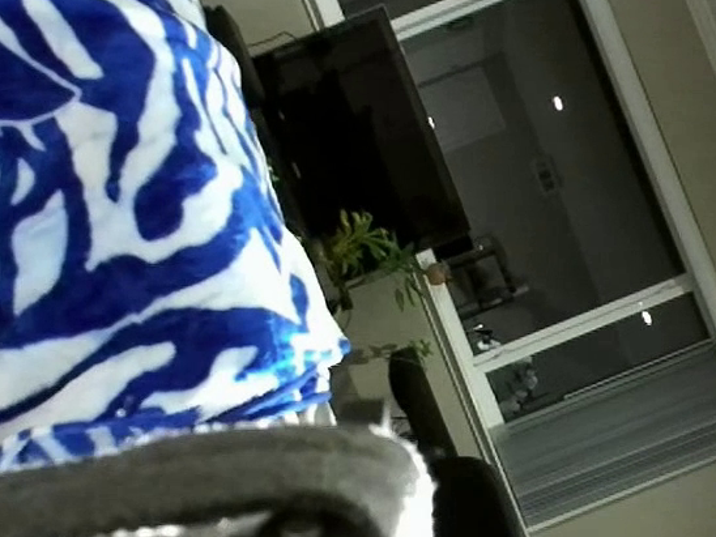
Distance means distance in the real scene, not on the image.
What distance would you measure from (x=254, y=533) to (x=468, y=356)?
387.9 cm

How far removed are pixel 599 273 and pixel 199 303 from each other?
126.02 inches

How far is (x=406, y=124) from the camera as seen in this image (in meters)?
3.842

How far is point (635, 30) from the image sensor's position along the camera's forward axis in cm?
407.0

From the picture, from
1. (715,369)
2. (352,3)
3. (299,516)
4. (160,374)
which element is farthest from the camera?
(352,3)

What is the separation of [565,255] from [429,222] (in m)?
0.673

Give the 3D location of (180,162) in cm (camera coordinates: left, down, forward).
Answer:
(18.5, -11.1, 106.6)

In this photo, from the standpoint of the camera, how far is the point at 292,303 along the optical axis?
113.1 cm

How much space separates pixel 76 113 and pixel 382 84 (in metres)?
2.904

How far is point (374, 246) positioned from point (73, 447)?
108.81 inches

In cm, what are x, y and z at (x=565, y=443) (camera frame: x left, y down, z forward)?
(-86.5, 73.2, 389.6)

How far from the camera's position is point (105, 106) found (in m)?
1.062

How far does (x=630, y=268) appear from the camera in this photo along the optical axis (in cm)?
398.3

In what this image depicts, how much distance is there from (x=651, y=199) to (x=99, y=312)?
11.024 ft

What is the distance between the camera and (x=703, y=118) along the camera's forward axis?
13.001 feet

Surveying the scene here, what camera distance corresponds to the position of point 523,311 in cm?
404.5

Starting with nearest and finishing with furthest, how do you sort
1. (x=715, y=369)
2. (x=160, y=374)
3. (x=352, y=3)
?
(x=160, y=374) < (x=715, y=369) < (x=352, y=3)

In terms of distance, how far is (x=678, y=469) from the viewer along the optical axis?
12.381ft

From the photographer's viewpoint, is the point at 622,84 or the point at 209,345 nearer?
the point at 209,345

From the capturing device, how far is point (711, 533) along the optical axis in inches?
144.65

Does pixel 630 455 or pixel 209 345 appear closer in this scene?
pixel 209 345

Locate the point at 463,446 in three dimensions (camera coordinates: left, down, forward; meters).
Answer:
(-0.435, 0.736, 3.900)
